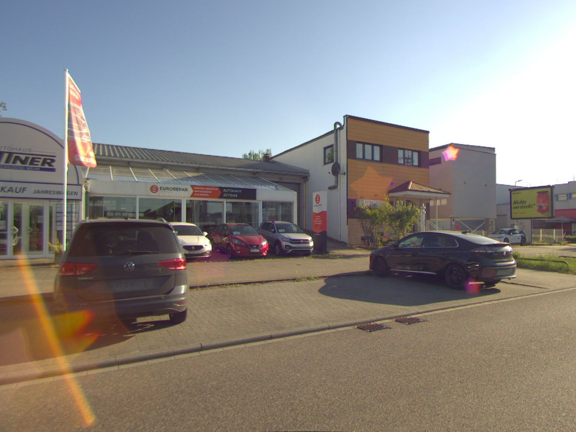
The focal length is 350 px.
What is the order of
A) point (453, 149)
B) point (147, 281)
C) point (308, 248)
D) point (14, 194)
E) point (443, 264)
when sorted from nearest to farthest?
point (147, 281), point (443, 264), point (14, 194), point (308, 248), point (453, 149)

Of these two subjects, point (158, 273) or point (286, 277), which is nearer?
point (158, 273)

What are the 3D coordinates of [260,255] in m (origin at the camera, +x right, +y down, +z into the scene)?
(-1.22, 1.70, 15.99)

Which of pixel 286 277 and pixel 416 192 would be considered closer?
pixel 286 277

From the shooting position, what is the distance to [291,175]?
28.9 metres

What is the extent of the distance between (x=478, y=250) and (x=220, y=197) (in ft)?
45.6

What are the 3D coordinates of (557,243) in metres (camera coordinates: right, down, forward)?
(21.40, 2.13, 26.90)

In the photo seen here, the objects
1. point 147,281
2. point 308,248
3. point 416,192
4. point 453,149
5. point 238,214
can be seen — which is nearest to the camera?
point 147,281

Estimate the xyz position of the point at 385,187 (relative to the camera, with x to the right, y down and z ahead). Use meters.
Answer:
(7.24, -2.07, 25.83)

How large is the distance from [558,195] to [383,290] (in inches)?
2828

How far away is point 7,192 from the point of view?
1327cm

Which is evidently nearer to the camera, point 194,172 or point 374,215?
point 374,215

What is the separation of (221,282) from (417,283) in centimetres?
536

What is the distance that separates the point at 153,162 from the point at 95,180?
7.19m

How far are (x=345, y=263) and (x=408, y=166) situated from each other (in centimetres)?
1593

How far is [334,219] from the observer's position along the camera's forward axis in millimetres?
25256

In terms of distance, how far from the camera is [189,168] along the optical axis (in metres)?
25.3

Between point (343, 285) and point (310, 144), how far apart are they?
20.3 m

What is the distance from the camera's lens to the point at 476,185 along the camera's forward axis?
36.0 meters

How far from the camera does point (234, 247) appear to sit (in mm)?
15078

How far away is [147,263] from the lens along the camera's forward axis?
507cm

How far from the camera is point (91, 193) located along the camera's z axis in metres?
16.8

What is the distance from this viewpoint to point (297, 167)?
30439 mm
